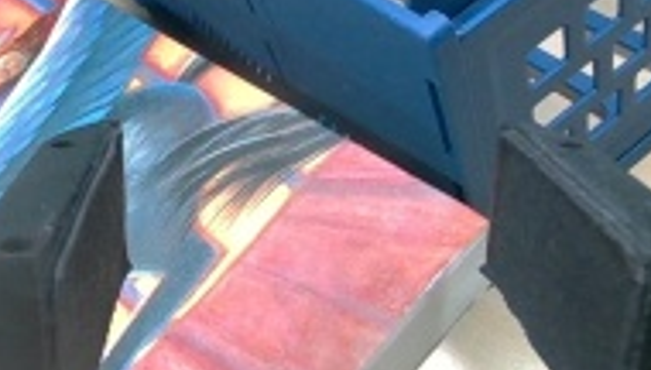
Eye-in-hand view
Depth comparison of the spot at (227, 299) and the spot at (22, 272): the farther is the spot at (227, 299).
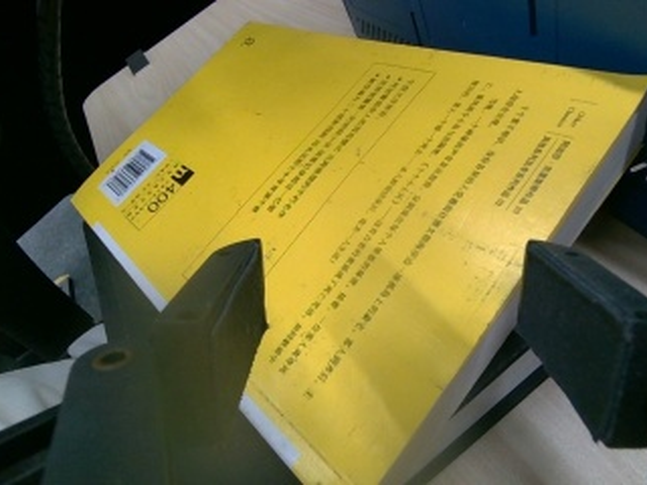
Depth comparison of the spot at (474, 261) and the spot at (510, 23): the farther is the spot at (510, 23).
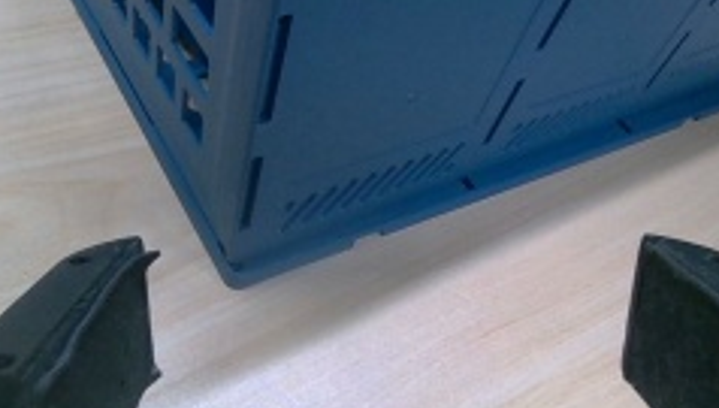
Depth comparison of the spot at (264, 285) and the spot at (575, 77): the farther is the spot at (575, 77).
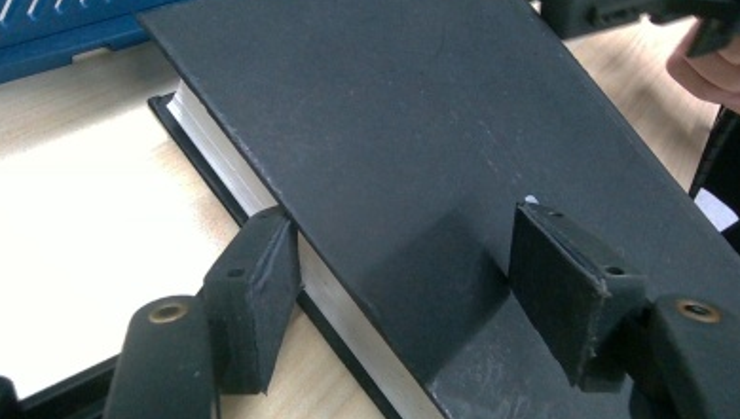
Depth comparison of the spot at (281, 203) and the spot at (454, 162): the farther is the spot at (454, 162).
